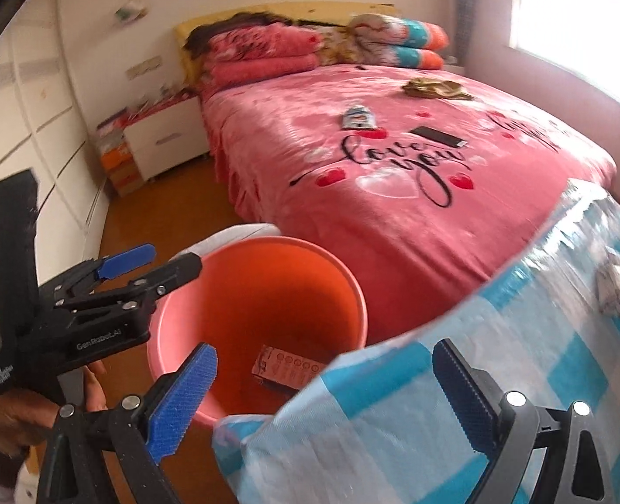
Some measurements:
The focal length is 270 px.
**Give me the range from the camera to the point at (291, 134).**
61.8 cm.

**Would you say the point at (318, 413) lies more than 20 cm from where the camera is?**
No.

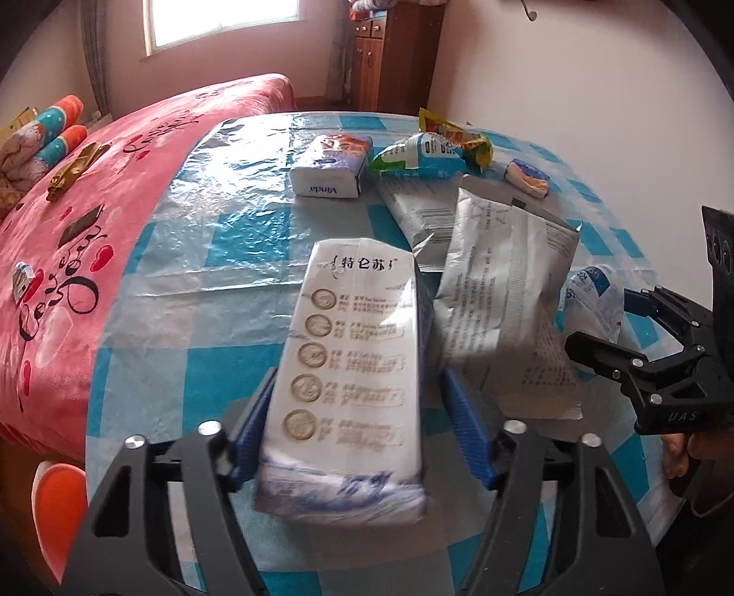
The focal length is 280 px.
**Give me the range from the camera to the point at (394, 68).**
113.6 cm.

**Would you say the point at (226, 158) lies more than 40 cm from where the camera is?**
No.

